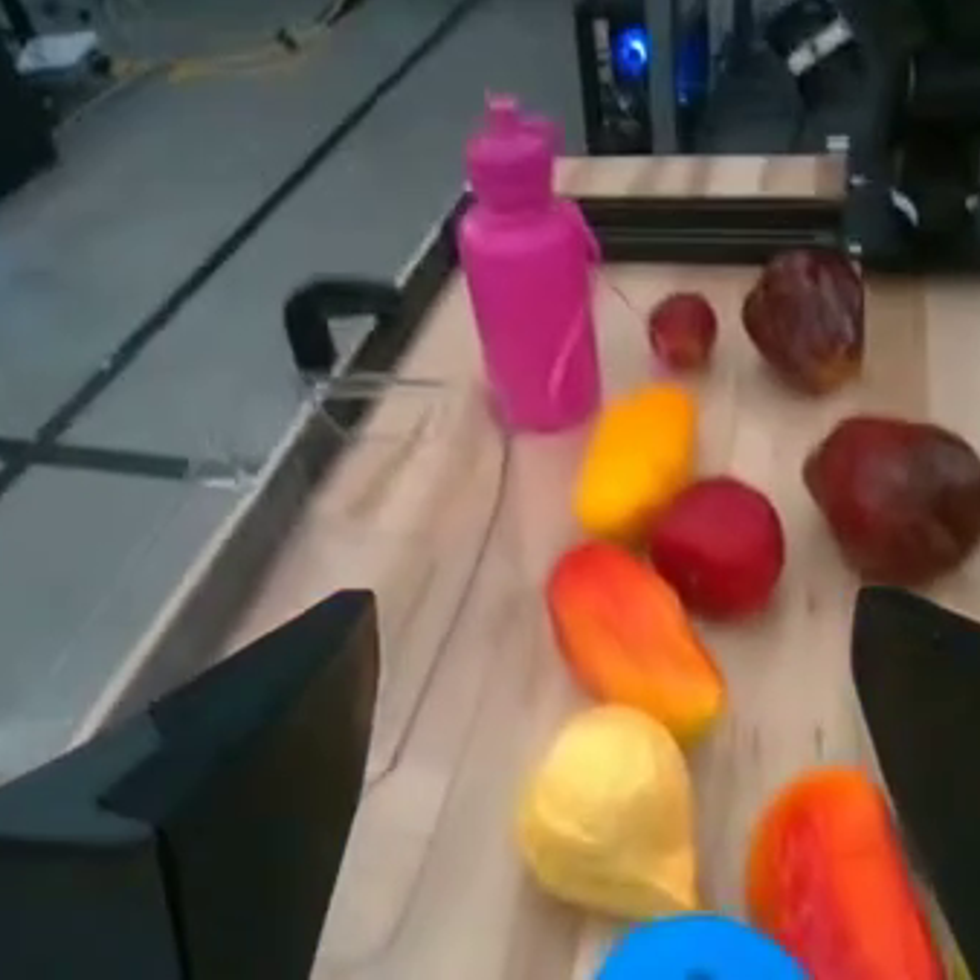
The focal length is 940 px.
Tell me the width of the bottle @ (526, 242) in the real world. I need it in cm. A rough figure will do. 7 centimetres.
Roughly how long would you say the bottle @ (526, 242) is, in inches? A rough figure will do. 8 inches.
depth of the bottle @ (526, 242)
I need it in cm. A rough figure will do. 51 centimetres.
